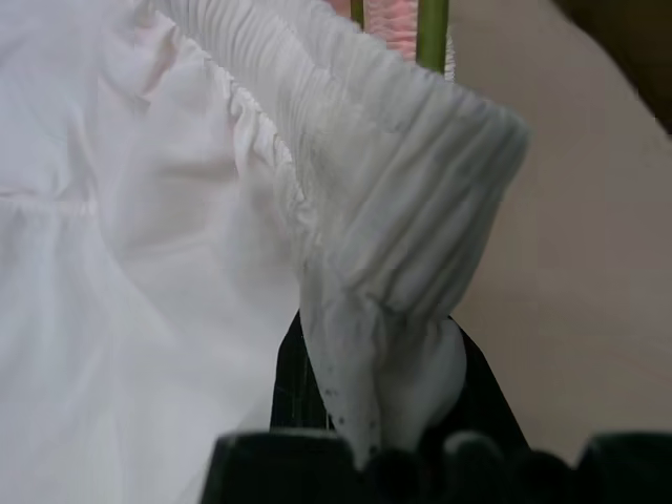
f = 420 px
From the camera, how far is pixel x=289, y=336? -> About 7.3 cm from the camera.
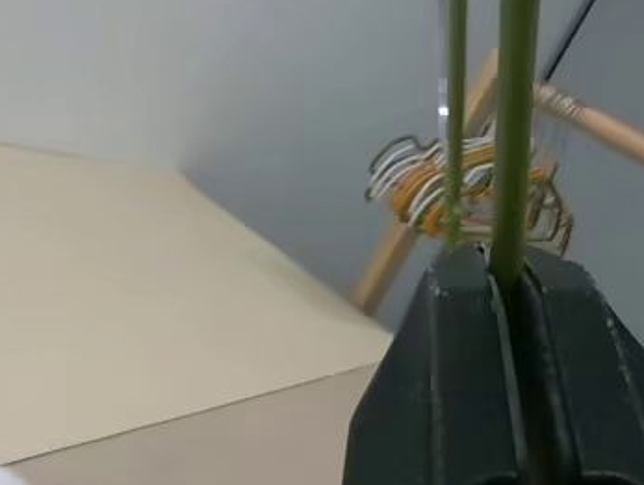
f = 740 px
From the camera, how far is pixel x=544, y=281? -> About 7.6 cm from the camera.
